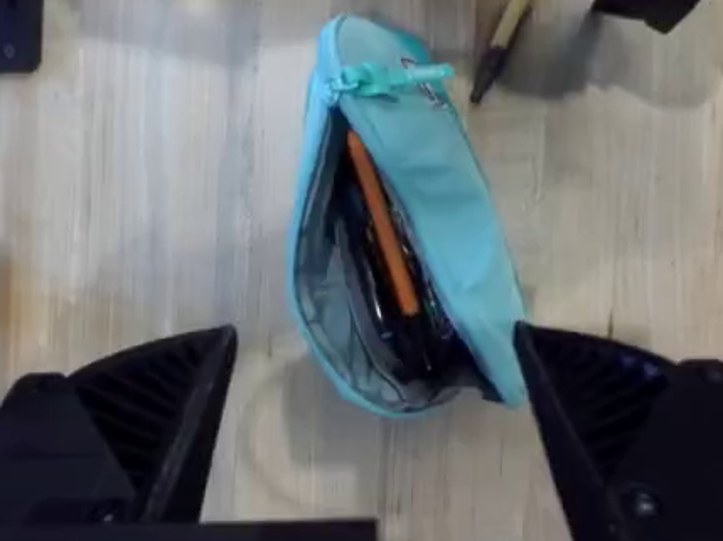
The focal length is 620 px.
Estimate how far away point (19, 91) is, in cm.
41.7
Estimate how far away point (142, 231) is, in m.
0.408
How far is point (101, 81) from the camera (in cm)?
41.0
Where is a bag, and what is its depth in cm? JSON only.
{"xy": [378, 95], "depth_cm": 30.4}
